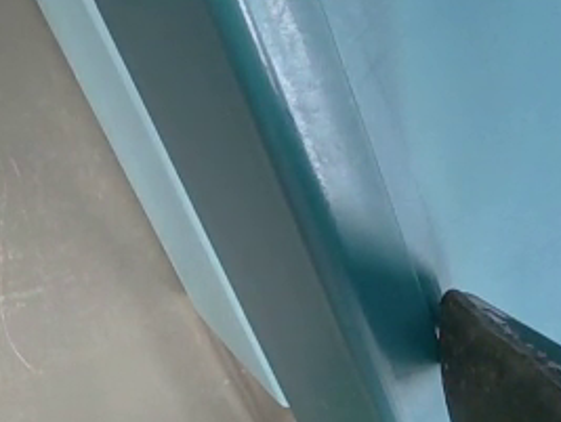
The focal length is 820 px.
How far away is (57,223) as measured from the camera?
281mm

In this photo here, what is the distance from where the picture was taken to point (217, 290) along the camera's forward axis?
0.830 ft

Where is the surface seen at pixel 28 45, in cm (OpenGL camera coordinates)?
(-8.2, 5.4, -26.0)

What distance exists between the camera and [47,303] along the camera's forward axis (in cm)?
28.8

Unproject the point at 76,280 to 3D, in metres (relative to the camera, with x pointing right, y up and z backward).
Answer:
(-0.074, -0.025, -0.291)

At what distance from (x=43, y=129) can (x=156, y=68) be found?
11.8 cm

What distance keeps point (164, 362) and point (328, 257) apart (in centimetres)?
19.4

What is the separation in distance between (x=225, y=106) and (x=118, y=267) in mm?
172

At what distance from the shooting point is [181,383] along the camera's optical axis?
32.5 centimetres

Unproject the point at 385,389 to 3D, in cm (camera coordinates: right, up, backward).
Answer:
(1.9, -3.3, -15.4)

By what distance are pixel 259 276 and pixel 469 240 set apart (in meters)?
0.050

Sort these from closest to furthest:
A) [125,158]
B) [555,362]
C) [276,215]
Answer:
[555,362]
[276,215]
[125,158]

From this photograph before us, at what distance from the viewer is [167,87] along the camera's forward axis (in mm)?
167

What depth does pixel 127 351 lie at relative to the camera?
30.9 centimetres

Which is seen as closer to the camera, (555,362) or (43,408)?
(555,362)

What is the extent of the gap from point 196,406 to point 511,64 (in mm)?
225

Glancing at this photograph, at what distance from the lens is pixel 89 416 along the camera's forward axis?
0.310 m

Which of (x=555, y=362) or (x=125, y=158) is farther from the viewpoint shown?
(x=125, y=158)

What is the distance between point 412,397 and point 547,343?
41mm

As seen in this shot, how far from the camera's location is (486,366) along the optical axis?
0.419 feet

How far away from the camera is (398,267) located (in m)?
0.144

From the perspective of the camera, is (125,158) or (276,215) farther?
(125,158)

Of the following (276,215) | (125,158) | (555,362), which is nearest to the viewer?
(555,362)
